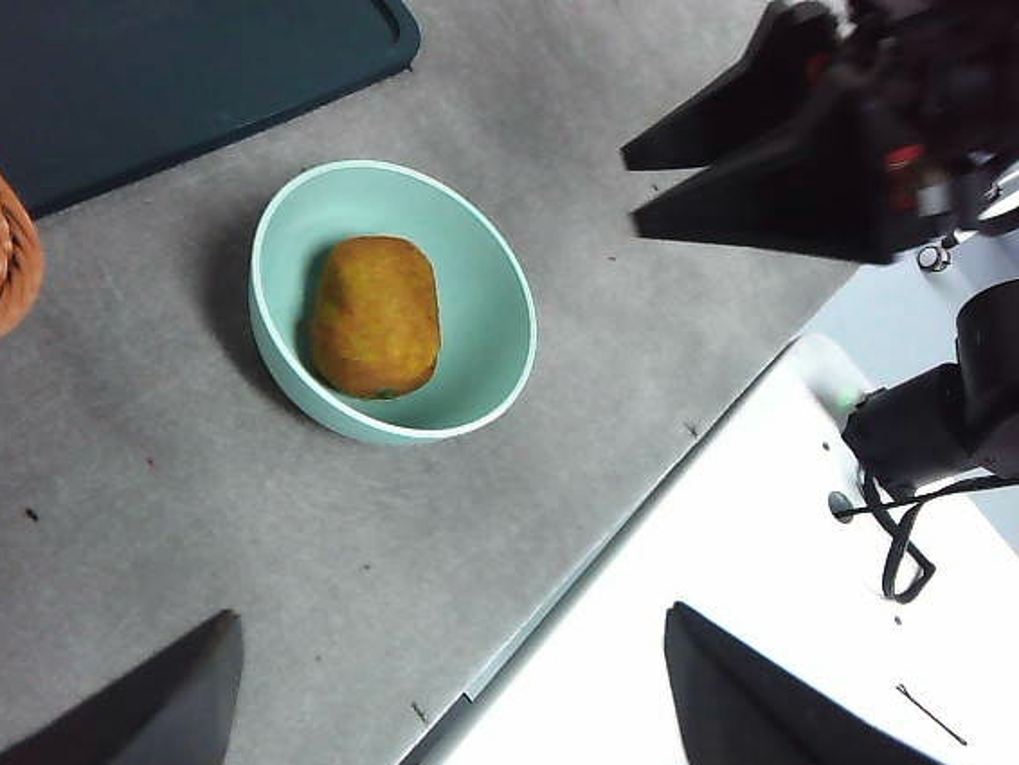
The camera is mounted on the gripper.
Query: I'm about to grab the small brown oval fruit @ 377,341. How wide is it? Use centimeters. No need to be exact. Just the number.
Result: 5
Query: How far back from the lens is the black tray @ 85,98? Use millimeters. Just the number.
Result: 340
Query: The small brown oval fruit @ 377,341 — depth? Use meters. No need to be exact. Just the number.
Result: 0.33
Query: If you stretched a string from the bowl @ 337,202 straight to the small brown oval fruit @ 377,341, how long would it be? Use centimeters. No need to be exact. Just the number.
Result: 7
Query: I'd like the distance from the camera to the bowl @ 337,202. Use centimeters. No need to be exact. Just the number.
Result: 35
